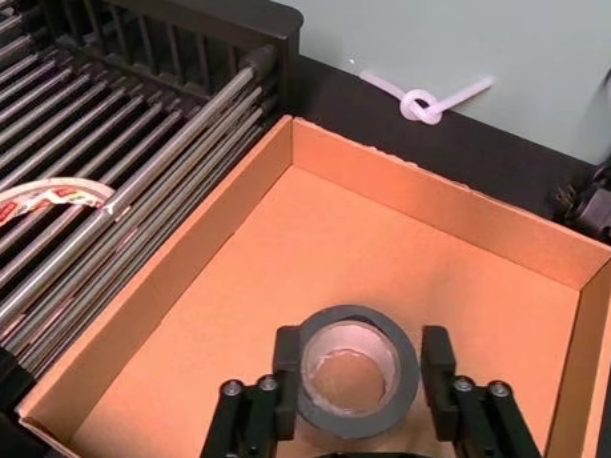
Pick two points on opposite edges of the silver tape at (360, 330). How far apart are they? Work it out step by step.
Actual size ≈ 5.7 cm
Opposite edges: (357, 439), (360, 307)
Apparent size = √((360 - 357)² + (439 - 307)²) = 132 px
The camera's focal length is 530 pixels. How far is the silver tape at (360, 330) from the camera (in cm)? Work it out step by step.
Distance = focal length · actual size / apparent size = 530 · 5.7 / 132 = 22.9 cm
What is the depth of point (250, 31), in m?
0.29
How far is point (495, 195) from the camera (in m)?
0.33
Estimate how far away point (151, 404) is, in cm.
23.6
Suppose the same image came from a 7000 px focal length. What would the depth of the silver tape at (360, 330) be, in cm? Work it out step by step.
Distance = focal length · actual size / apparent size = 7000 · 5.7 / 132 = 302.3 cm
